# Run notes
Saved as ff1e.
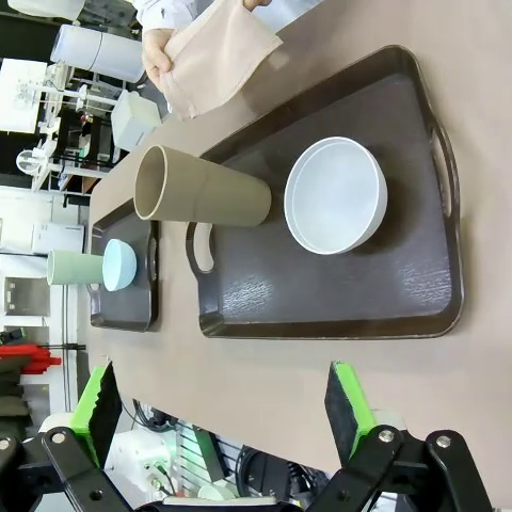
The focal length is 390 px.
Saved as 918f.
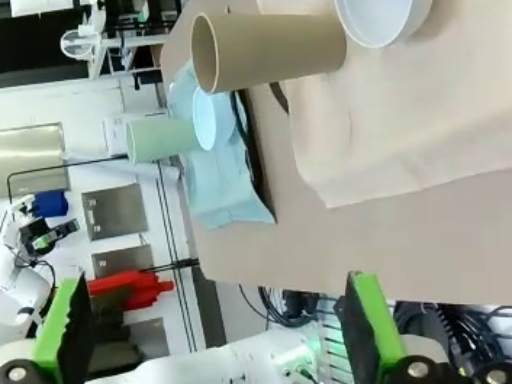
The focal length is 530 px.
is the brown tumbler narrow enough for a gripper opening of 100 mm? yes
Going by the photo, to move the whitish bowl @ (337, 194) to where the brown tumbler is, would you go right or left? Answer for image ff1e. left
